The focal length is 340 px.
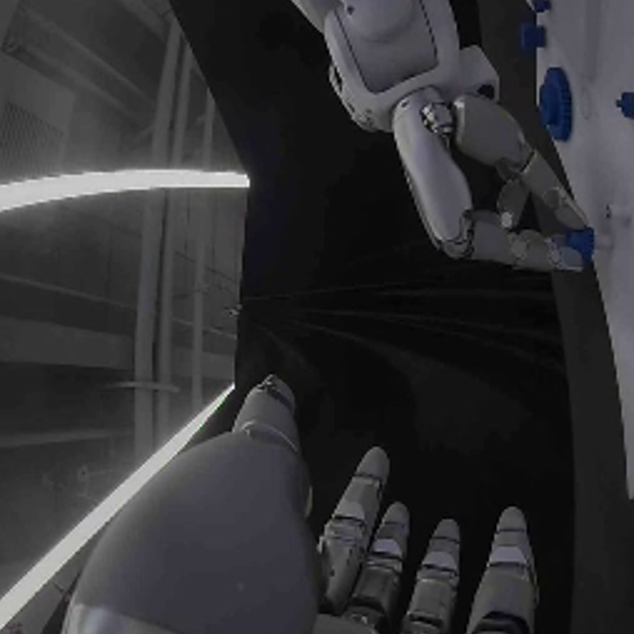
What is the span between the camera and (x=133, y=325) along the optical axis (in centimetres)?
224.9

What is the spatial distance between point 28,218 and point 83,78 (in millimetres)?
1055

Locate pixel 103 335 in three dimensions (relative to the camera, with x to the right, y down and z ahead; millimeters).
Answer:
(-1473, 46, 2047)

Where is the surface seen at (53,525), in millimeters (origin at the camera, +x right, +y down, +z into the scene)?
(-1826, 1075, 1652)

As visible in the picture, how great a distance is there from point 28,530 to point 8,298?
127.4 centimetres

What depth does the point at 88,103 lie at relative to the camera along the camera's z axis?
2.107 meters

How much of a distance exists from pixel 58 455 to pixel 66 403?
29.9 cm

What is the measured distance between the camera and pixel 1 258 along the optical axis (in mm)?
1541

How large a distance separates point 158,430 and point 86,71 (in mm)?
2362

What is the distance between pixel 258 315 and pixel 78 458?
158.4cm

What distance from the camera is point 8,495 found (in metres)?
1.449

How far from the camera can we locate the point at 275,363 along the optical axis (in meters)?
1.252

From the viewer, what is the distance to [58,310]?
72.03 inches

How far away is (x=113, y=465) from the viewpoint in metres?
1.984

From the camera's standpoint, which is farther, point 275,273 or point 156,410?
point 156,410

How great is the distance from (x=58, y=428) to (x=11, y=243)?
1047 mm

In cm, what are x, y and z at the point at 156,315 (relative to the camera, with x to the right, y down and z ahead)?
(-114.2, -4.2, 224.3)

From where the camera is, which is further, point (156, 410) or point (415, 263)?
point (156, 410)

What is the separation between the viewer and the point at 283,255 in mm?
1545

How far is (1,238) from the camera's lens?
1.548m

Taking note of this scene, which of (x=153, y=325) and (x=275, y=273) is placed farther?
(x=153, y=325)
